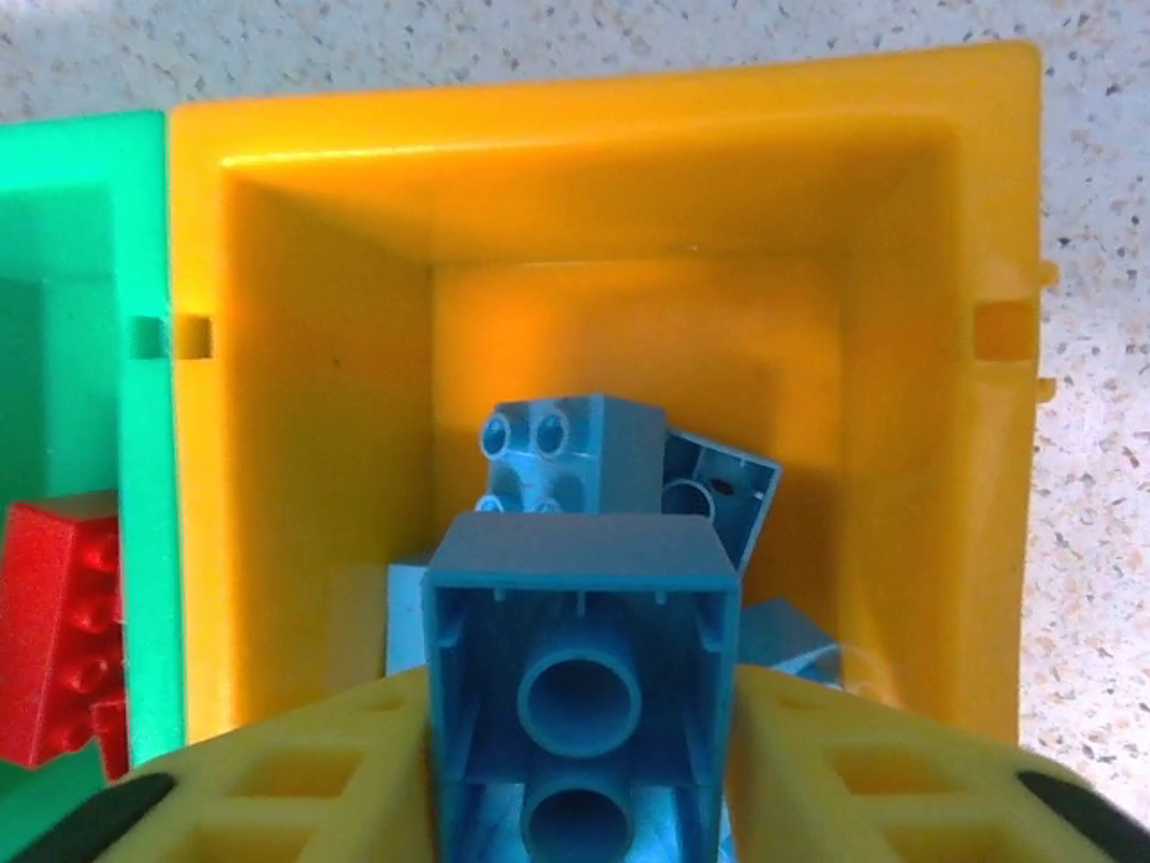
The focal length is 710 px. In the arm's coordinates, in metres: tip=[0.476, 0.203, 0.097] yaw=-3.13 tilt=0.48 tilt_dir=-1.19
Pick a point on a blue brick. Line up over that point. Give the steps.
Blue brick: pixel (712, 480)
Where the gripper would land: (588, 700)
Gap right in the picture: about 0.016 m
Gap up in the picture: about 0.025 m
Picture right, in the arm's axes = (cos(yaw), sin(yaw)) = (cos(-3.13), sin(-3.13)) = (-1.000, -0.012)
Picture up, in the arm's axes = (-sin(yaw), cos(yaw)) = (0.012, -1.000)
Move = gap right * picture right + gap up * picture up = 0.016 * (-1.000, -0.012) + 0.025 * (0.012, -1.000) = (-0.016, -0.025) m
New position = tip + move = (0.476, 0.203) + (-0.016, -0.025) = (0.460, 0.178) m
Distance to move = sqrt((-0.016)^2 + (-0.025)^2) = 0.030 m
Lined up to begin with (within 0.02 m)? 0.030 >= 0.02, so no
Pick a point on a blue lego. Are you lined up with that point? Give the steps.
Blue lego: pixel (581, 630)
Where the gripper would land: (588, 700)
Gap right in the picture: about 0.003 m
Gap up in the picture: about 0.015 m
Picture right, in the arm's axes = (cos(yaw), sin(yaw)) = (cos(-3.13), sin(-3.13)) = (-1.000, -0.012)
Picture up, in the arm's axes = (-sin(yaw), cos(yaw)) = (0.012, -1.000)
Move = gap right * picture right + gap up * picture up = 0.003 * (-1.000, -0.012) + 0.015 * (0.012, -1.000) = (-0.003, -0.015) m
New position = tip + move = (0.476, 0.203) + (-0.003, -0.015) = (0.473, 0.188) m
Distance to move = sqrt((-0.003)^2 + (-0.015)^2) = 0.015 m
Lined up (within 0.02 m)? 0.015 < 0.02, so yes
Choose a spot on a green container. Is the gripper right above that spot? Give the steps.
Green container: pixel (85, 358)
Where the gripper would land: (588, 700)
Gap right in the picture: about -0.160 m
Gap up in the picture: about 0.058 m
Picture right, in the arm's axes = (cos(yaw), sin(yaw)) = (cos(-3.13), sin(-3.13)) = (-1.000, -0.012)
Picture up, in the arm's axes = (-sin(yaw), cos(yaw)) = (0.012, -1.000)
Move = gap right * picture right + gap up * picture up = -0.160 * (-1.000, -0.012) + 0.058 * (0.012, -1.000) = (0.161, -0.056) m
New position = tip + move = (0.476, 0.203) + (0.161, -0.056) = (0.637, 0.147) m
Distance to move = sqrt(0.161^2 + (-0.056)^2) = 0.170 m
Lined up (within 0.02 m)? 0.170 >= 0.02, so no
